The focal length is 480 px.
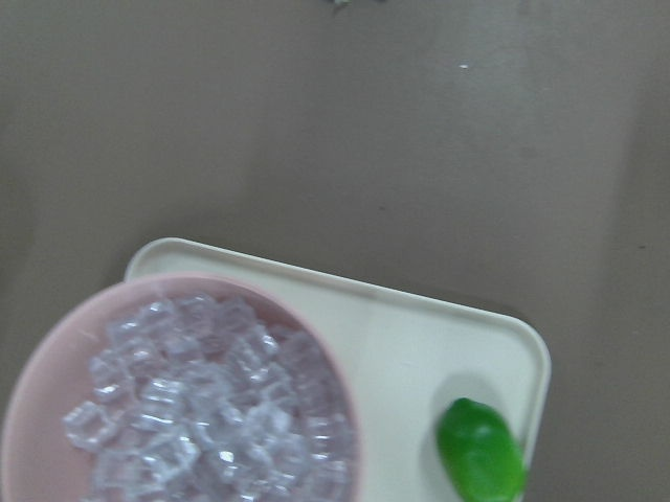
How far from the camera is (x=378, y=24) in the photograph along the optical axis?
0.371 meters

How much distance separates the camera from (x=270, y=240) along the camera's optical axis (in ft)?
1.191

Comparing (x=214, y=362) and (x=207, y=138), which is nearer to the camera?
(x=214, y=362)

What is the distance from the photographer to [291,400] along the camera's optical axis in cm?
29.3

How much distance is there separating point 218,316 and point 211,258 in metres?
0.070

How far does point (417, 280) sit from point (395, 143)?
10.3 cm

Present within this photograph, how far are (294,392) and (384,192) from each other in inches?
6.19

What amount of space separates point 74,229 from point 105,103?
0.103 meters

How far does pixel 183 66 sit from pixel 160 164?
80 millimetres

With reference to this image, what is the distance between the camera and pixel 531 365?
0.336 meters

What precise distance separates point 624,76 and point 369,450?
0.328 m

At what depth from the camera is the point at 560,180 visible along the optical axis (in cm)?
35.0

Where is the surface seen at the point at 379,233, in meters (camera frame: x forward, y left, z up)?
(0.357, -0.032, 0.012)

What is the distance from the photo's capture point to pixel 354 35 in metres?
0.371

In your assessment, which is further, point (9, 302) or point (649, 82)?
point (9, 302)

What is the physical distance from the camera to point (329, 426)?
282mm

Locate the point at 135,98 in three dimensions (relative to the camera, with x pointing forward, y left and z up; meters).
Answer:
(0.381, 0.158, 0.119)

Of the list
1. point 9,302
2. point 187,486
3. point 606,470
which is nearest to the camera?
point 187,486

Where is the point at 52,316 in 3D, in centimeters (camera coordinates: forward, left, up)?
(37.2, 21.8, -5.2)

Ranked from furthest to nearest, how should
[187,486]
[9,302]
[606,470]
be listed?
[9,302] > [606,470] > [187,486]

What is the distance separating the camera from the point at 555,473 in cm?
33.3

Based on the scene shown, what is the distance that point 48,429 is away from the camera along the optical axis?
0.936 feet

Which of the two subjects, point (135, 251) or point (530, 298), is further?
point (135, 251)
